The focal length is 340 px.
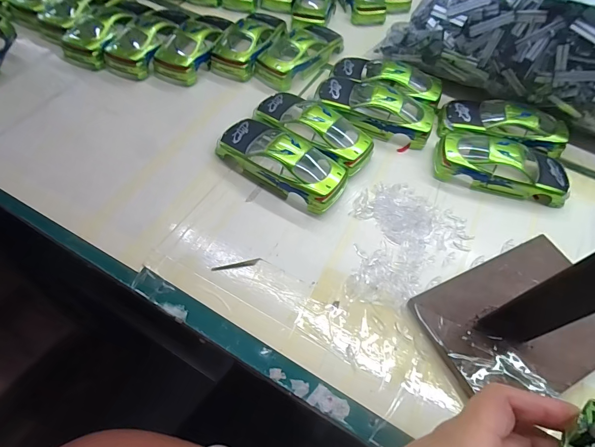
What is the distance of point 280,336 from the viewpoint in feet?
0.829

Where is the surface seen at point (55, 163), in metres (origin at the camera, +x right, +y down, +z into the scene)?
(-0.235, -0.059, 0.331)

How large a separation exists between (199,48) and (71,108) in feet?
0.506

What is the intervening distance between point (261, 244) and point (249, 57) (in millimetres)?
236

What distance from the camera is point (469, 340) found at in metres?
0.250

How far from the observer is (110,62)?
39.1 cm

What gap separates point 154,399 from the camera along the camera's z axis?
937 mm

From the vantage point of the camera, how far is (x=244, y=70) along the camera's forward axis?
0.395m

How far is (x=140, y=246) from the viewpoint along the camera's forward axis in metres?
0.286

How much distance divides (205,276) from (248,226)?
5.8 cm

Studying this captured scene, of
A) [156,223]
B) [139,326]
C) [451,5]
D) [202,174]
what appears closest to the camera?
[156,223]

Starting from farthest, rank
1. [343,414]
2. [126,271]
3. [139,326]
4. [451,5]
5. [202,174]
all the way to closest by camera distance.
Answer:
[139,326], [451,5], [202,174], [126,271], [343,414]

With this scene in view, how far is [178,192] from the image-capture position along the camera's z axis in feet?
1.030

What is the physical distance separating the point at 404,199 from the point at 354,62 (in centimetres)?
18.7

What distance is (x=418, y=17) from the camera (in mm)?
385

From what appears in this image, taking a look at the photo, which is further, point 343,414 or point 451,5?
point 451,5

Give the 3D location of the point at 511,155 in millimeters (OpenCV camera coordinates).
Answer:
(202, -65, 321)

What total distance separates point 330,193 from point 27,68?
381mm

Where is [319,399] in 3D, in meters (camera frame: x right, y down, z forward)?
(0.015, 0.121, 0.233)

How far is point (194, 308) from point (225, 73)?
0.918 ft

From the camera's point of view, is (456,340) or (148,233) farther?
(148,233)

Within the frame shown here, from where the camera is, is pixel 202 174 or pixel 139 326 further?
pixel 139 326

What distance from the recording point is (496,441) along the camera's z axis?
14.5 centimetres
